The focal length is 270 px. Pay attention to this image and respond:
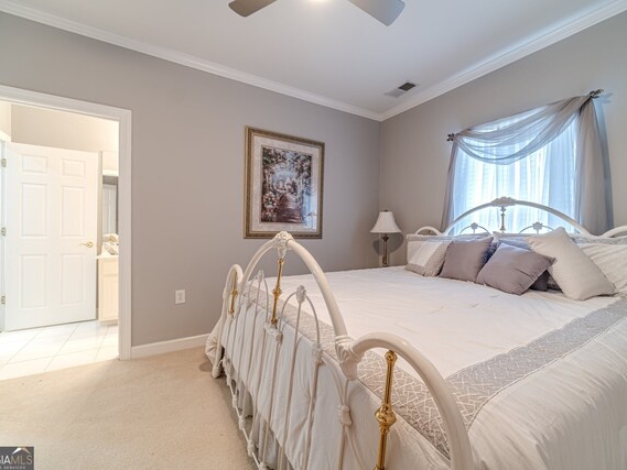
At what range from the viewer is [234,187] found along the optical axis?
108 inches

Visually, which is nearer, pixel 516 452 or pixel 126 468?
pixel 516 452

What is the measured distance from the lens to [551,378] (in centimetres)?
69

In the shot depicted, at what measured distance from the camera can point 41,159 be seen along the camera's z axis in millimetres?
2992

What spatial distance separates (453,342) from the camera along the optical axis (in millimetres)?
902

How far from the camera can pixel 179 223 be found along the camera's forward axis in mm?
2501

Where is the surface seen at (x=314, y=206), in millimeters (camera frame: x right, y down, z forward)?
(14, -341, 3240)

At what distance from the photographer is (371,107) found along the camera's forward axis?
3.44 meters

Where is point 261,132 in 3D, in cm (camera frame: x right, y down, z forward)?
(-54, -108, 286)

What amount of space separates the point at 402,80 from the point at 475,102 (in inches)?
29.1

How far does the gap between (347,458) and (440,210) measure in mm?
2704

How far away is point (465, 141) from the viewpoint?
2.63m

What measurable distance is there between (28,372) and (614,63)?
15.5 ft

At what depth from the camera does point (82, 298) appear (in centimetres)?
325

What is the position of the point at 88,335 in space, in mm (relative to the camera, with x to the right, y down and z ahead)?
(-2336, 1043, 2855)

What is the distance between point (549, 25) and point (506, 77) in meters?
0.41

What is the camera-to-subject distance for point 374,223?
3.73m

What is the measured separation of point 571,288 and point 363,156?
102 inches

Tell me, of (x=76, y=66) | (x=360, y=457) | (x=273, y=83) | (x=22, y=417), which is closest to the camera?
(x=360, y=457)

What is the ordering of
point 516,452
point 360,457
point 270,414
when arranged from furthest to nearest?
point 270,414 → point 360,457 → point 516,452

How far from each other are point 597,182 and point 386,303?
177 cm

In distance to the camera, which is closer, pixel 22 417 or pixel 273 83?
pixel 22 417

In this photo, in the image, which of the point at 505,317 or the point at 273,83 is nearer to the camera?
the point at 505,317
